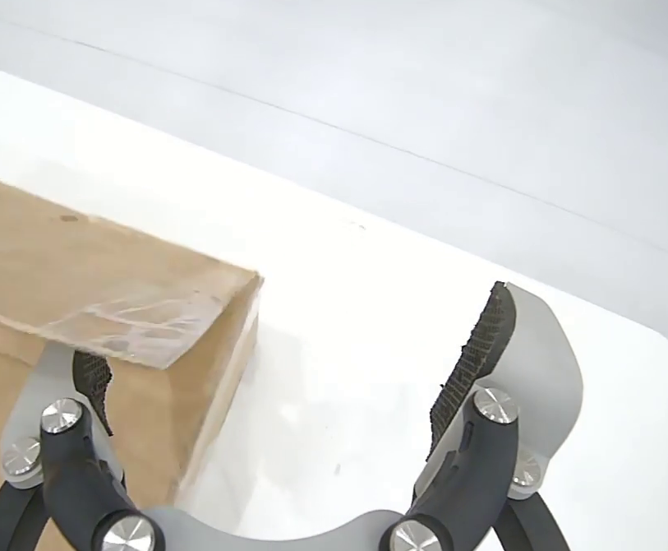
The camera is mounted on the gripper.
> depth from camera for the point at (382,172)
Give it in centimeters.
approx. 120.8 cm
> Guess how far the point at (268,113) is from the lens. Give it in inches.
approx. 48.0 in
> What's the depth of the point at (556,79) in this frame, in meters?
approx. 1.472 m
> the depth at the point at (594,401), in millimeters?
approx. 382 mm
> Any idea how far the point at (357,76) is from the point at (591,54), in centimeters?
approx. 96.4 cm
